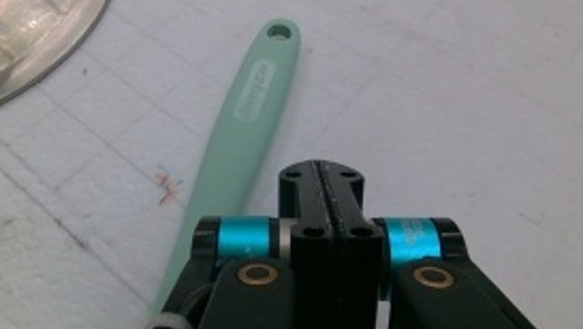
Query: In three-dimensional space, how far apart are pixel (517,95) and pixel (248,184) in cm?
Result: Roughly 9.4 cm
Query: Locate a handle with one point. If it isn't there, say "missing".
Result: (250,124)
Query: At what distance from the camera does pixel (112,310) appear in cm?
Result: Roughly 11.2 cm
